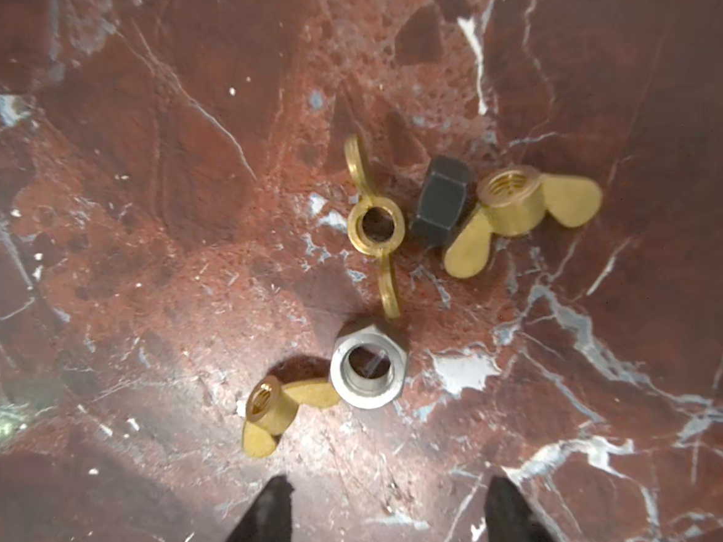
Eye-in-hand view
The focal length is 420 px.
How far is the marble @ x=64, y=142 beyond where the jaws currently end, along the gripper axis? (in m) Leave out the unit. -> 0.077
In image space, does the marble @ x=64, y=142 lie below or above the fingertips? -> above
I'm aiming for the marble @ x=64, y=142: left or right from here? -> left
